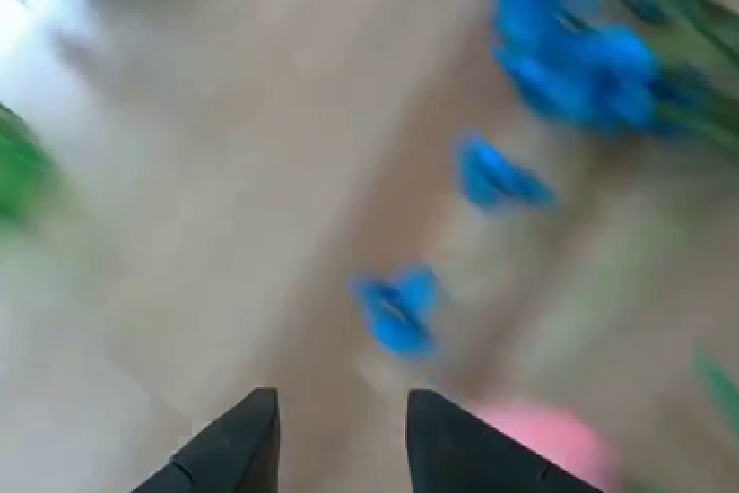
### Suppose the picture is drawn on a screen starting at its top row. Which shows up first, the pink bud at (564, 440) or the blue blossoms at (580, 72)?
The blue blossoms.

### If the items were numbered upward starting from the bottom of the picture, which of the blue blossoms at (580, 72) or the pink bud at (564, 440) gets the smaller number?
The pink bud.

